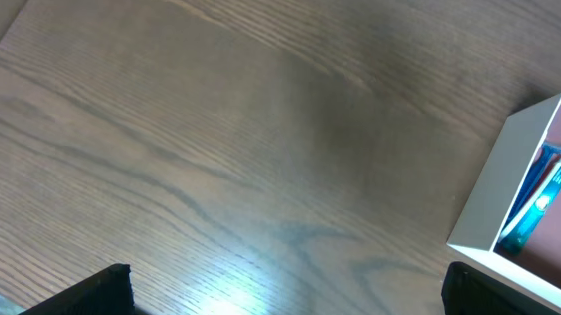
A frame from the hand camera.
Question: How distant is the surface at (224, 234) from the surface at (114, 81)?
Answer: Estimated: 260 millimeters.

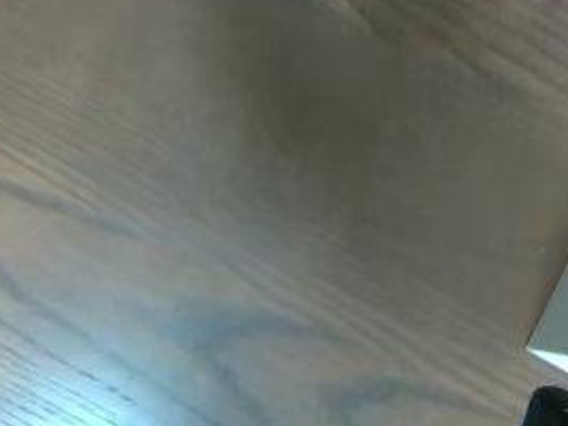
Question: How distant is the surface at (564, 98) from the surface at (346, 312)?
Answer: Estimated: 191 millimeters.

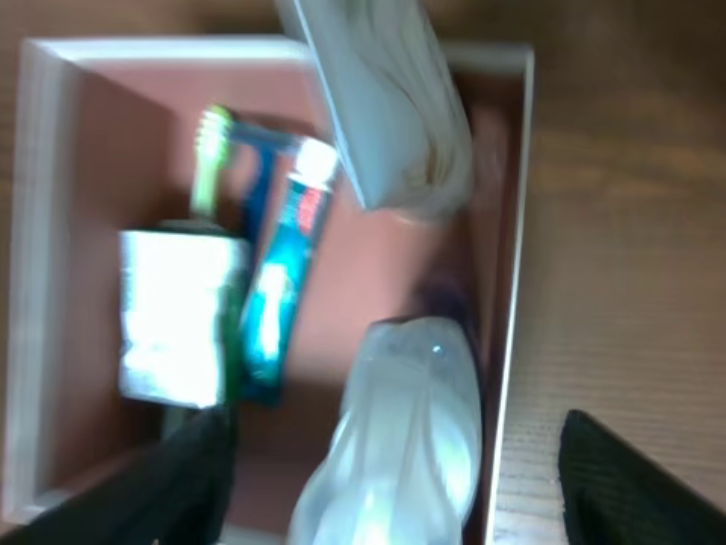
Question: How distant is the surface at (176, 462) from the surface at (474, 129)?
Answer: Estimated: 220 millimeters.

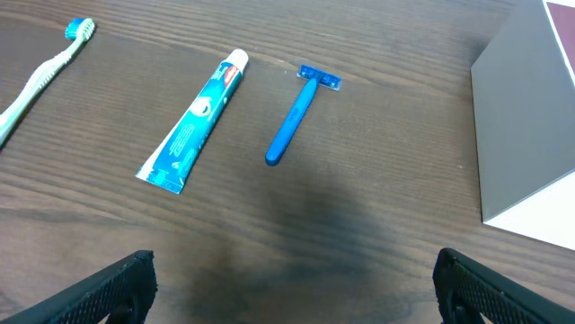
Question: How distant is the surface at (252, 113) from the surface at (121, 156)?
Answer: Estimated: 109 millimeters.

